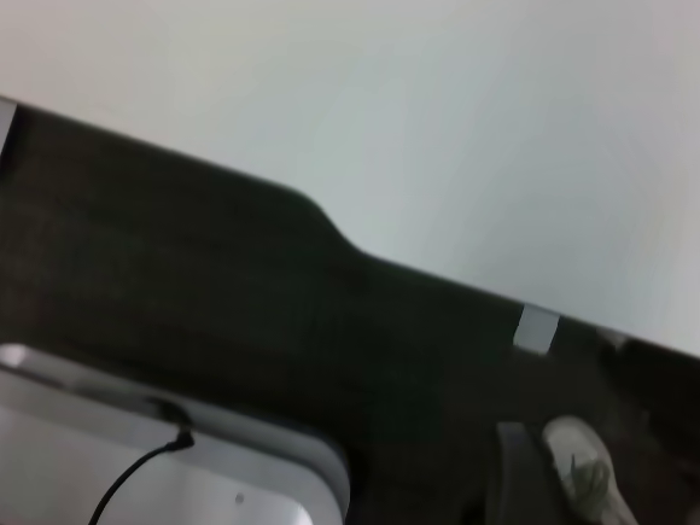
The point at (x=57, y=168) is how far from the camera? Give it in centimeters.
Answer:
139.6 cm or so.
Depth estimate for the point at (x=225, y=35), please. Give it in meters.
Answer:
Roughly 0.465 m from the viewpoint.
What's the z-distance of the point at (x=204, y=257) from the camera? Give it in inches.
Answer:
The point at (x=204, y=257) sits about 54.7 in away.
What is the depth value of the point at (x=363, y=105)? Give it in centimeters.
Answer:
It's about 46.0 cm away.
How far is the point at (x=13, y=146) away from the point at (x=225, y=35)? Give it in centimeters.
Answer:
~101.1 cm
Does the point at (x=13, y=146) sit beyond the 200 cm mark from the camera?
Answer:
No.
